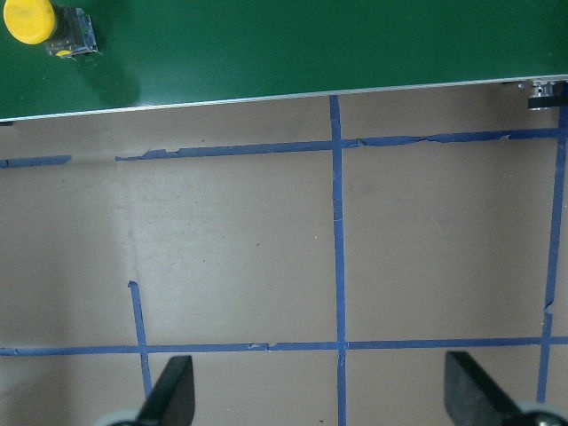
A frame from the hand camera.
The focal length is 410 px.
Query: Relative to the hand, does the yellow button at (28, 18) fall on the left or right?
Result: left
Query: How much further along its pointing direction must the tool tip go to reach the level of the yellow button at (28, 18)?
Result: 18.5 centimetres
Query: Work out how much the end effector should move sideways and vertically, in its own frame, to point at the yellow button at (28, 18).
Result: 21.6 centimetres left, 19.3 centimetres up
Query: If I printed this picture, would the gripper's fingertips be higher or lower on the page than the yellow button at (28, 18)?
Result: lower
